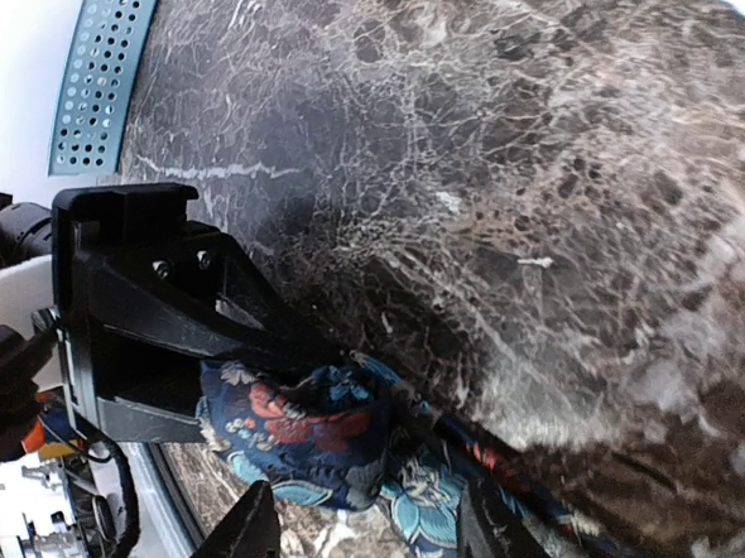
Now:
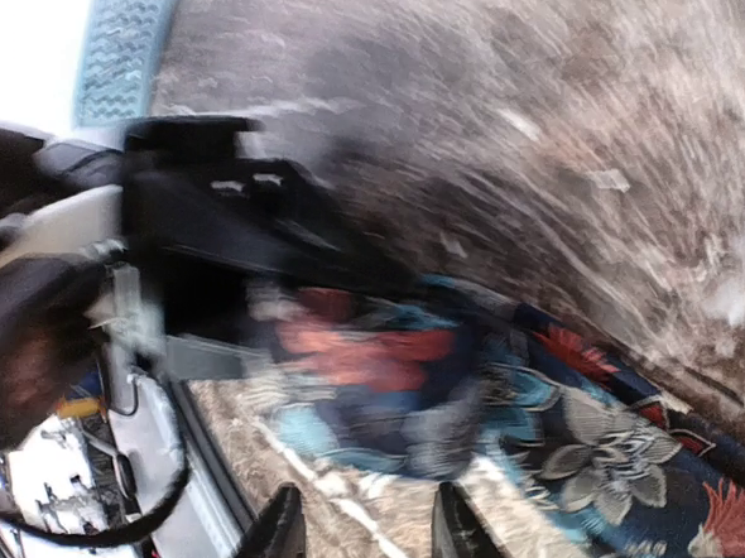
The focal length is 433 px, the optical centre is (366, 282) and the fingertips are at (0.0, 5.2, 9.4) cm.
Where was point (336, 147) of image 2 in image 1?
[276, 213]
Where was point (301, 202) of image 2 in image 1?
[235, 277]
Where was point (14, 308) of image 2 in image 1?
out of view
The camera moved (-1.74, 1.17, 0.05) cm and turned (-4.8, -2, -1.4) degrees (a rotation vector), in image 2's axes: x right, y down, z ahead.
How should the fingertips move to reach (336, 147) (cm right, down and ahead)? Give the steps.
Match in image 1: (276, 213)
Lens distortion: small
Corrected for the turn = (276, 213) rotated by (4.8, 2, 1.4) degrees = (292, 174)
Disparity in x = 292 - 336 = -44 px
Pixels from centre = 292 - 366 = -74 px
Depth = (focal length × move right - pixels from centre × move ahead) / disparity = (433 × (-1.74) - (-74) × 0.05) / (-44) = (-753.42 - (-3.7)) / (-44) = -749.72 / (-44) = 17.0 cm
Right of the camera ≈ -1.2 cm
Down from the camera ≈ -5.5 cm
From the fingertips = (right, down, depth) - fingertips = (-1.2, -5.5, 17.0) - (0.0, 5.2, 9.4) = (-1.2, -10.7, 7.6) cm
Would closing now pinch that exact spot? no
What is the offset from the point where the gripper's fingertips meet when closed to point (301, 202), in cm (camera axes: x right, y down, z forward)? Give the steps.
Match in image 1: (235, 277)
Lens distortion: small
Corrected for the turn = (235, 277) rotated by (4.8, 2, 1.4) degrees = (251, 238)
Disparity in x = 251 - 301 = -50 px
Pixels from centre = 251 - 366 = -115 px
Depth = (focal length × move right - pixels from centre × move ahead) / disparity = (433 × (-1.74) - (-115) × 0.05) / (-50) = (-753.42 - (-5.75)) / (-50) = -747.67 / (-50) = 15.0 cm
Right of the camera = (x - centre x) × depth / focal length = (301 - 366) × 15.0 / 433 = -2.3 cm
Down from the camera = (y - centre y) × depth / focal length = (202 - 282) × 15.0 / 433 = -2.8 cm
From the fingertips = (right, down, depth) - fingertips = (-2.3, -2.8, 15.0) - (0.0, 5.2, 9.4) = (-2.3, -8.0, 5.6) cm
Would closing now pinch that exact spot? no
